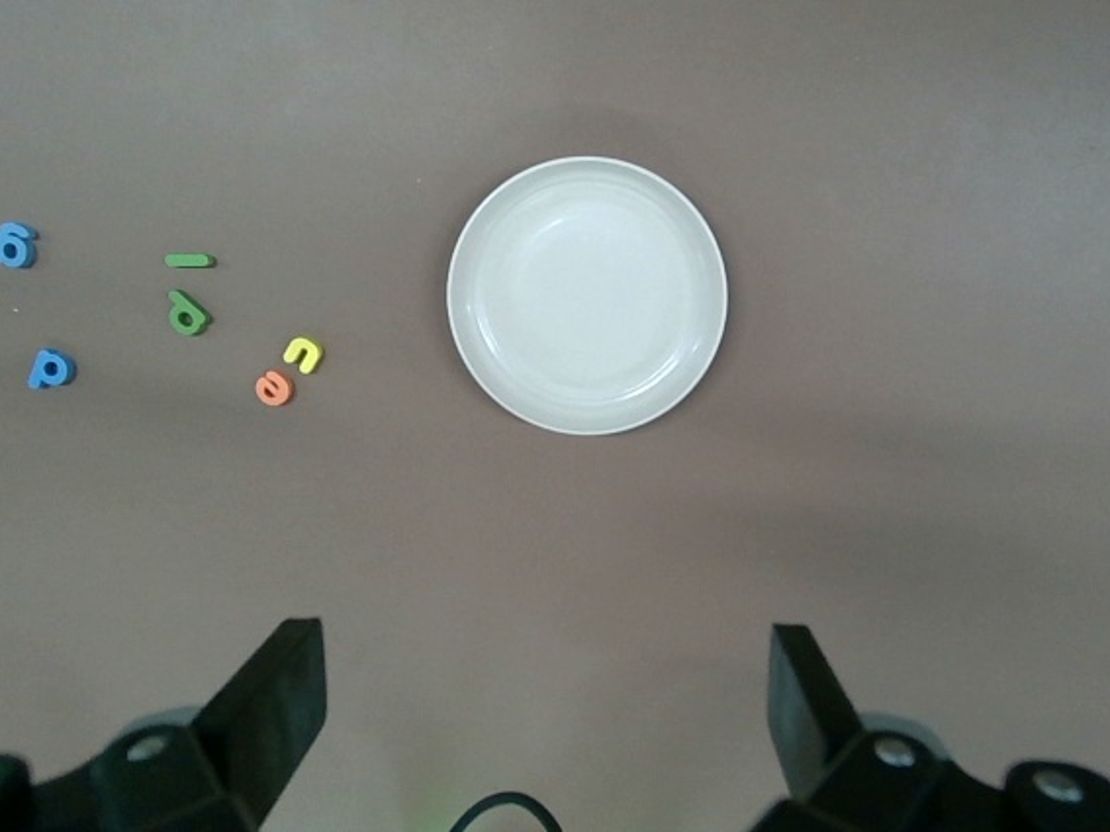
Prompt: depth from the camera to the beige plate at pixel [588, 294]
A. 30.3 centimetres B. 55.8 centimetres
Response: B

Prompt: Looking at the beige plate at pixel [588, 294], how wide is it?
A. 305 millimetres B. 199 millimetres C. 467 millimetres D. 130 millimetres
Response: B

